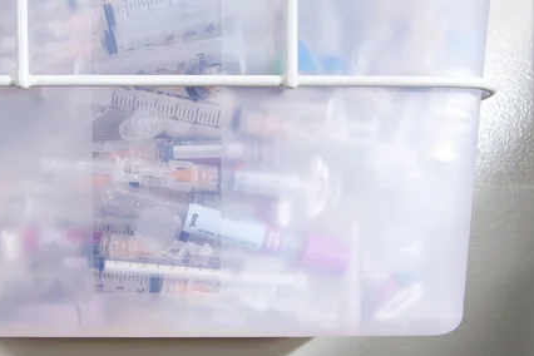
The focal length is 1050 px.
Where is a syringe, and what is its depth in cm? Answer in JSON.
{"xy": [206, 273], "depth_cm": 46.8}
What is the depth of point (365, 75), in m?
0.46
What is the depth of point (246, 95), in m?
0.46
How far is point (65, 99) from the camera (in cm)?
45.9
